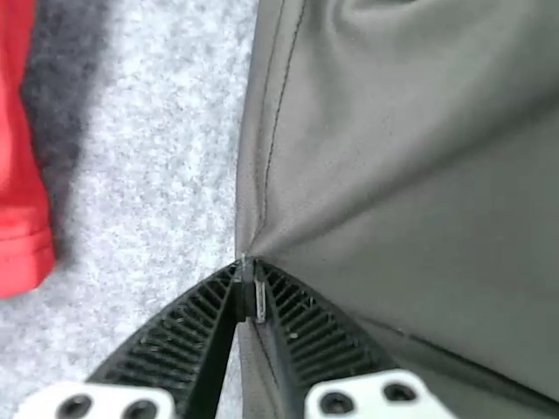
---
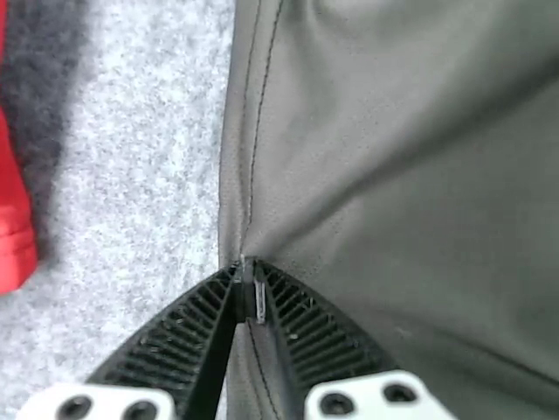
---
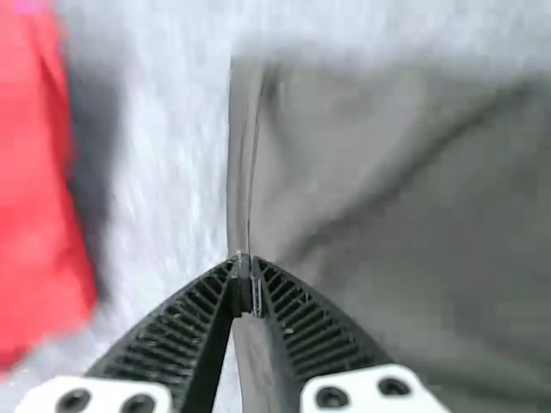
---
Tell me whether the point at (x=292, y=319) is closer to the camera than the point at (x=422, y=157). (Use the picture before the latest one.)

Yes

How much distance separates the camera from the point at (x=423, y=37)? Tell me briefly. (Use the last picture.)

Maybe 19.4cm.

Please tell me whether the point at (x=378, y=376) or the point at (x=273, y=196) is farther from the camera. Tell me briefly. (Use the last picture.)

That would be the point at (x=273, y=196).

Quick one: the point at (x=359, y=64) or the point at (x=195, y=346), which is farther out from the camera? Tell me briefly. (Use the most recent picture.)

The point at (x=359, y=64) is the more distant one.

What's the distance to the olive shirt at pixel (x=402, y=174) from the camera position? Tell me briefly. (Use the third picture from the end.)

About 13.2cm from the camera.

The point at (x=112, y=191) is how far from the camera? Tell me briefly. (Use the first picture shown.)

That's 14.9cm.

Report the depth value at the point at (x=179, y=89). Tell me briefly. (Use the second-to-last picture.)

Roughly 14.1cm.

